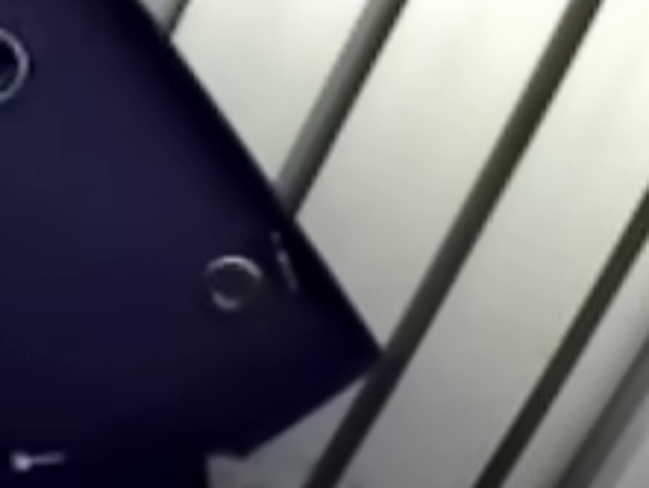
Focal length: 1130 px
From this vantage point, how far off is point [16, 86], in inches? 9.8 in or so.
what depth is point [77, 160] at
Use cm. Depth: 27.0 cm.
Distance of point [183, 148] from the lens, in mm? Roughly 276 mm from the viewpoint.
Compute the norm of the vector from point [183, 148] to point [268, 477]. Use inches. Roughly 3.9 in.
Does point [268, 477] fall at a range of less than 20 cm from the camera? no
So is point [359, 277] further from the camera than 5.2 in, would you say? yes
